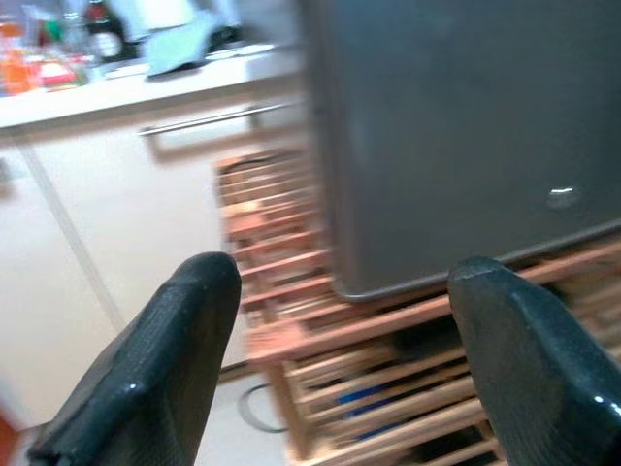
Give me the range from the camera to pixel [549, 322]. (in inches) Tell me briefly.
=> Pixel [549, 322] sits 2.6 in from the camera.
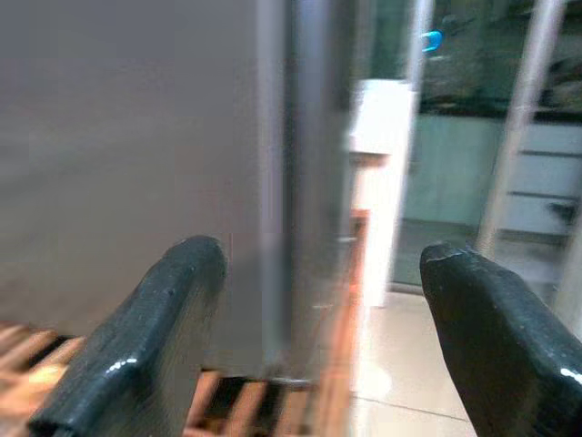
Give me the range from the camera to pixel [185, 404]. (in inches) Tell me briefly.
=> Pixel [185, 404] sits 2.9 in from the camera.
